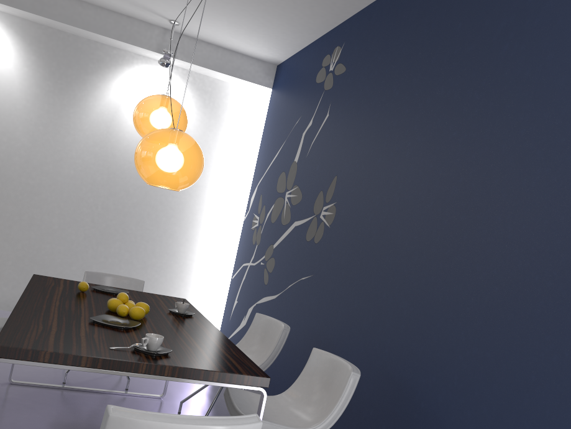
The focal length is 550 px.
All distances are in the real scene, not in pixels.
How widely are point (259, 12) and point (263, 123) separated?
1.94 meters

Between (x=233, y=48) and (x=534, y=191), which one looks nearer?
(x=534, y=191)

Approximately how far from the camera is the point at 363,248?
12.8 feet

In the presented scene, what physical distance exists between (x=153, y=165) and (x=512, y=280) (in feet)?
5.85

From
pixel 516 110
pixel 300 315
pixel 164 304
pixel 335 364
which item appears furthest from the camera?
pixel 300 315

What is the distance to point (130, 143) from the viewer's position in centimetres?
651

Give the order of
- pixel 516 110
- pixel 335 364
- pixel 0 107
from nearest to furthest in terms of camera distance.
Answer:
pixel 516 110, pixel 335 364, pixel 0 107

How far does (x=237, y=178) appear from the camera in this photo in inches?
275

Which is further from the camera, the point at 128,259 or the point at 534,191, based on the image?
the point at 128,259

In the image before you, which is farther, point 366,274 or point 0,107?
point 0,107

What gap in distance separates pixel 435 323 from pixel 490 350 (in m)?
0.44

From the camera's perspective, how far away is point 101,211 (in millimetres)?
6420

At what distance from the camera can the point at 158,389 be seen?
4485mm

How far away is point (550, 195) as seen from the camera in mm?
2450

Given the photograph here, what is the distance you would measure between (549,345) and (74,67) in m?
5.75

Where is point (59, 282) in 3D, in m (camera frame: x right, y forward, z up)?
(-1.57, 3.82, -0.47)

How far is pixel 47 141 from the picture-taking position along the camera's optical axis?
619 cm

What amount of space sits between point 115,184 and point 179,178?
401 cm

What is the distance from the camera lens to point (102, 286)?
3.95 metres

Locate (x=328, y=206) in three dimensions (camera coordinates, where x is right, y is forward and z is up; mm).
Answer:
(359, 4555, 69)

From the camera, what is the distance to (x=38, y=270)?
6193 millimetres

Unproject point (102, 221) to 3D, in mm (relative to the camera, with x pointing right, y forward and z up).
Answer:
(-2136, 6427, -83)

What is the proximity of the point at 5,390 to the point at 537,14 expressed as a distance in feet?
13.1
